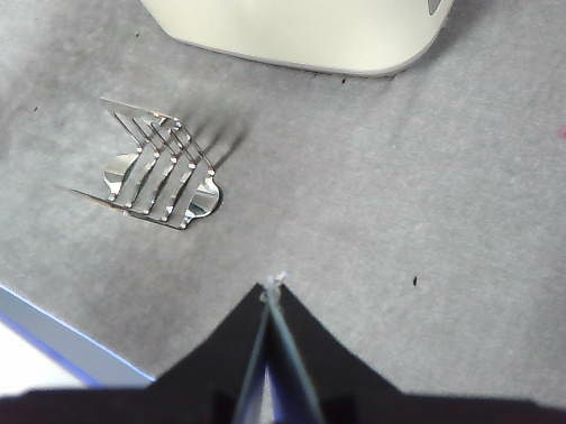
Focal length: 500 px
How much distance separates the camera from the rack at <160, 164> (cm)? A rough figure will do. Approx. 42 centimetres.
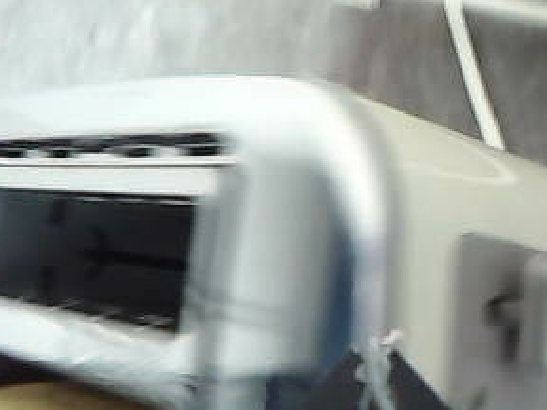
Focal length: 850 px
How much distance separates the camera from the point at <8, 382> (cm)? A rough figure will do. Approx. 31 centimetres.
